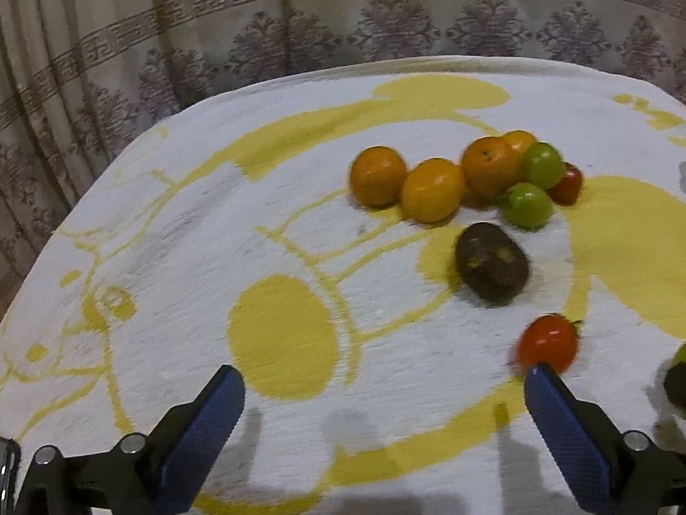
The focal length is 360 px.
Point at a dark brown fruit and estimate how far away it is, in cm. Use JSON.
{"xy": [493, 266], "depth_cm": 16.1}
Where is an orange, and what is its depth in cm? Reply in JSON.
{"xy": [434, 186], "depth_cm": 20.1}
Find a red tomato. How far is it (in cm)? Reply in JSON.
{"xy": [551, 339], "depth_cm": 12.9}
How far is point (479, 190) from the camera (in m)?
0.211
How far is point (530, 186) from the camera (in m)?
0.197
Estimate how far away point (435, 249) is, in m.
0.199
